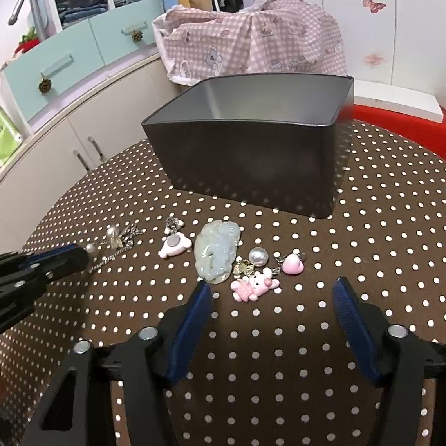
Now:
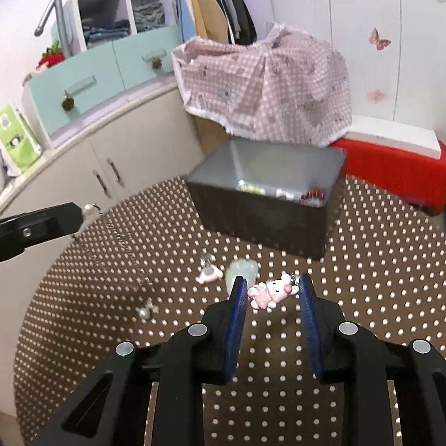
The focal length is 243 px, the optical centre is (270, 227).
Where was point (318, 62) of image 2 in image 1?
[309, 24]
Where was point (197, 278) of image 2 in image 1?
[160, 251]
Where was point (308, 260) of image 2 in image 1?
[311, 219]
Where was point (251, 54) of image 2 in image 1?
[236, 15]
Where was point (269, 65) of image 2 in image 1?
[256, 25]
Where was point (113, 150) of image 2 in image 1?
[94, 127]
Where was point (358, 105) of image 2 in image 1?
[353, 69]
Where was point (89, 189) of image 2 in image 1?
[70, 171]
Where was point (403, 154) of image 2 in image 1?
[403, 117]
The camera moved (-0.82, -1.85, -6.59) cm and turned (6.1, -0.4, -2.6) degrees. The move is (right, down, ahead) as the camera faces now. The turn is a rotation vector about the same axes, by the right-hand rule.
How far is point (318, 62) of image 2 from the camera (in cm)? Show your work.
In image 1: (309, 24)
Lens distortion: too large to triangulate
Depth by eye ≈ 91.8 cm
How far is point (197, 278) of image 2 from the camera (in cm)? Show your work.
In image 1: (160, 251)
Lens distortion: too large to triangulate
Depth by eye ≈ 22.6 cm
